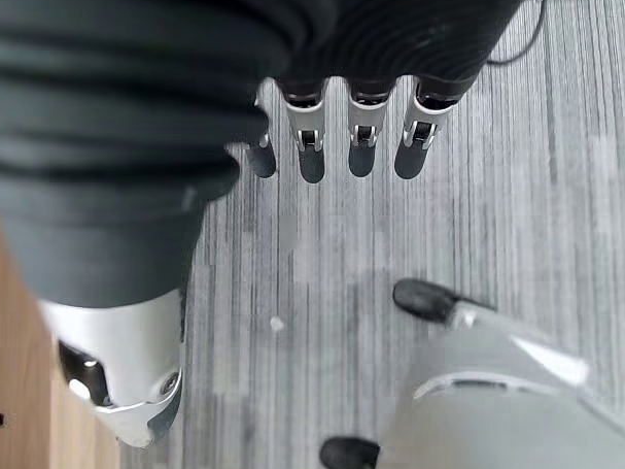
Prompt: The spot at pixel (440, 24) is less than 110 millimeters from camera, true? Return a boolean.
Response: true

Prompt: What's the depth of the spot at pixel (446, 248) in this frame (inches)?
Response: The depth is 23.9 inches.

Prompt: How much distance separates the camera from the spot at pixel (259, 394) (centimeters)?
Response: 61.9 centimeters from the camera.

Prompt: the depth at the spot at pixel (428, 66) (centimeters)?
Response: Depth: 8.0 centimeters.

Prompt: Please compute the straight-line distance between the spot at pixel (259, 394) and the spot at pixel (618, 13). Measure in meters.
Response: About 0.971 meters apart.

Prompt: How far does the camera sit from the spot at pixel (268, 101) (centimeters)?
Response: Around 69.7 centimeters.

